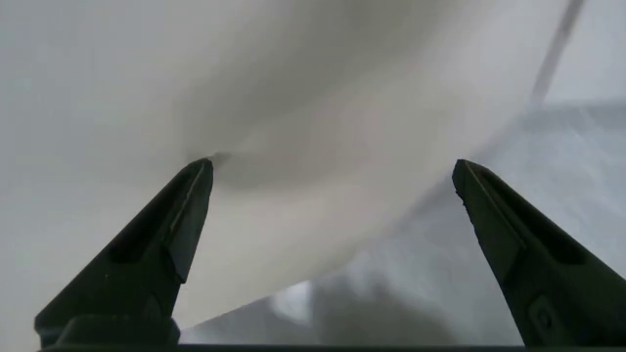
Prompt: what depth is pixel column 572, row 226 at
Report lengths in inches.
Response: 19.8

Prompt: Depth reading at pixel column 549, row 208 (inches)?
Response: 20.7

Prompt: I want to know how far pixel column 549, row 208 is from pixel column 572, row 226. Report lengths in inches.
Response: 1.6

